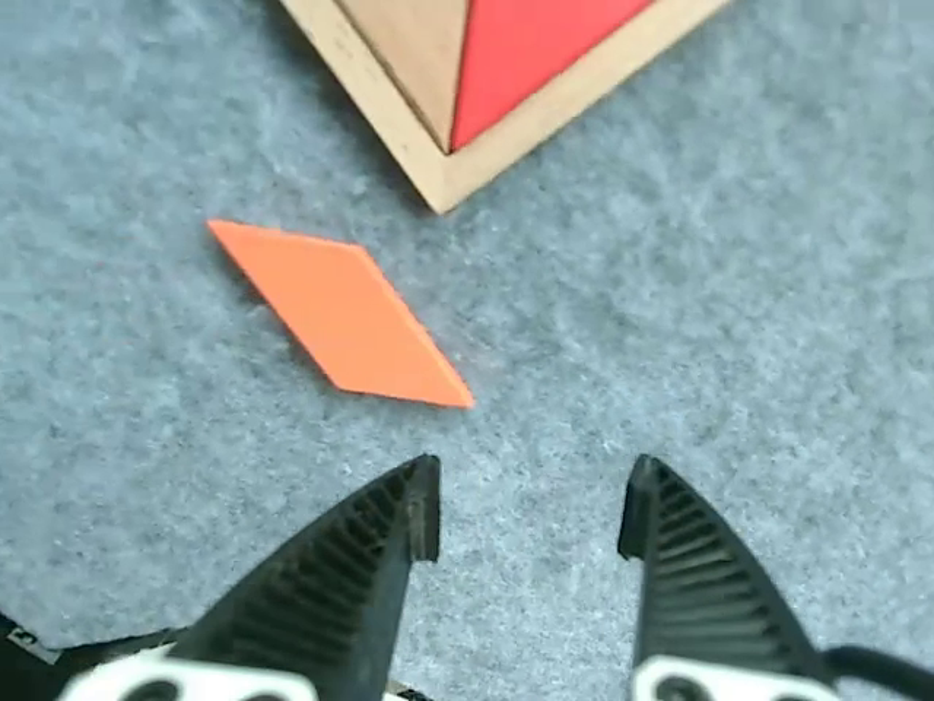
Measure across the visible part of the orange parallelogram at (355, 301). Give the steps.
Real size ≈ 2.6 cm
Opposite edges: (300, 346), (386, 277)
Size in pixels = sqrt((386 - 300)^2 + (346 - 277)^2) = 110 px
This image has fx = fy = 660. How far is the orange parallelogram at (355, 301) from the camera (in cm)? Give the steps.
Distance = focal length * real size / size in pixels = 660 * 2.6 / 110 = 15.6 cm
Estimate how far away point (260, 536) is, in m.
0.175
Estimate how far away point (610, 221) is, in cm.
16.4
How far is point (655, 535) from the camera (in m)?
0.101
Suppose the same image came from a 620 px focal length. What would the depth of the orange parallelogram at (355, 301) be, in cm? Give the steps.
Distance = focal length * real size / size in pixels = 620 * 2.6 / 110 = 14.7 cm
